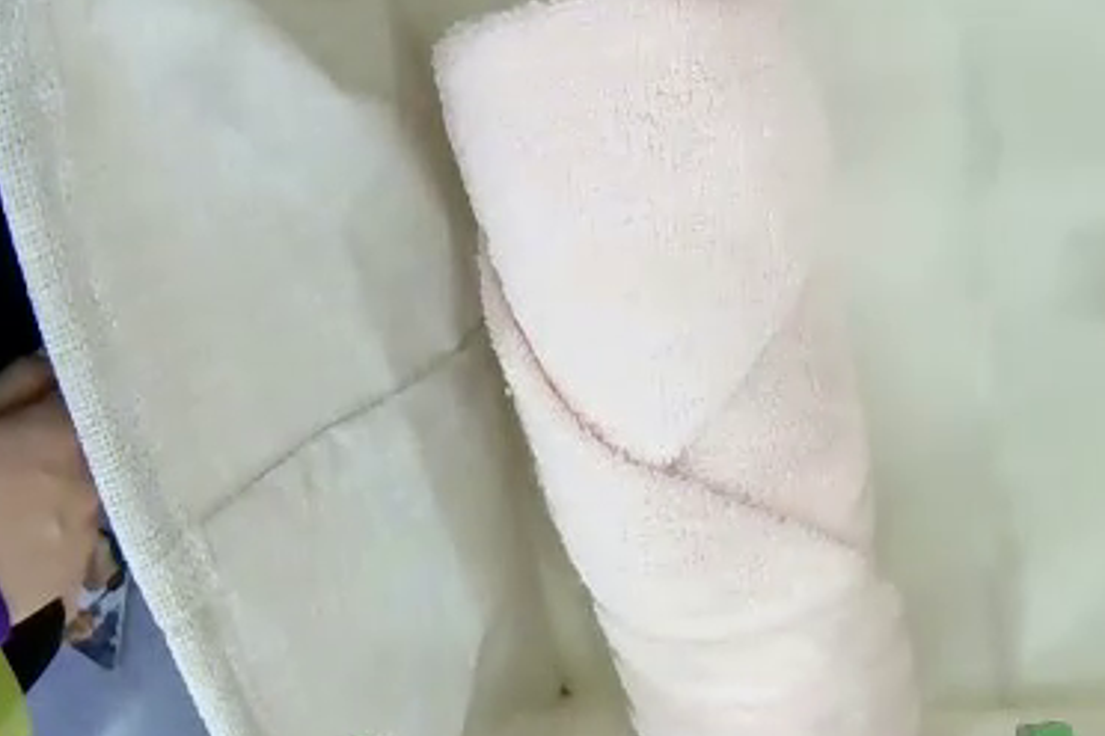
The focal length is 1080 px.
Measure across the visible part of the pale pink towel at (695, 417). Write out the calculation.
Real span ≈ 7.0 cm
Edge pixels: (532, 450), (853, 386)
Span in the image = √((853 − 532)² + (450 − 386)²) = 327 px
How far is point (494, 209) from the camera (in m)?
0.20
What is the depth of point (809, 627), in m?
0.24
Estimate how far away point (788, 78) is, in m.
0.20
